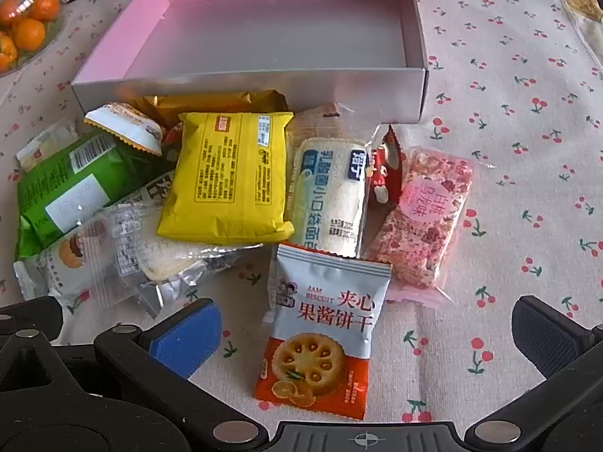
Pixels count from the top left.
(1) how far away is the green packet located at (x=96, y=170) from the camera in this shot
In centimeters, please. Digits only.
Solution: 22.7
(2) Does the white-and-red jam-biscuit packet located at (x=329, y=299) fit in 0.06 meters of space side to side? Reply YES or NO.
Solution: YES.
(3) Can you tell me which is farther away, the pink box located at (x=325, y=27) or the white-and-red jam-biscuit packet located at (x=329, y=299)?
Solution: pink box
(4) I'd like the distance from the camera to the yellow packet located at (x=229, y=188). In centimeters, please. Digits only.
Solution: 19.8
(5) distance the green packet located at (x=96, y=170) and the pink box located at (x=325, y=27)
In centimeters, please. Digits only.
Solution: 23.4
